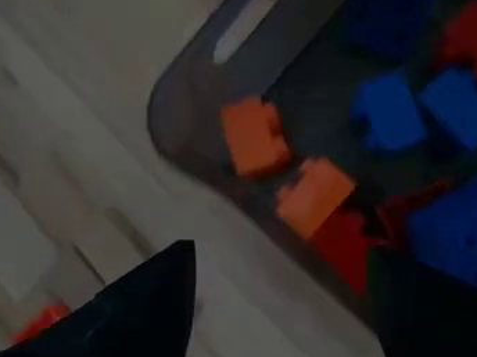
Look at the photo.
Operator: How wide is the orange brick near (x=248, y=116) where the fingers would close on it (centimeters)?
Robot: 2.5 centimetres.
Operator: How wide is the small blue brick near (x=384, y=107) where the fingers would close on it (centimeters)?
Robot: 2.0 centimetres.
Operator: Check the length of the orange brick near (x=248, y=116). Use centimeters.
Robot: 3.5 centimetres.
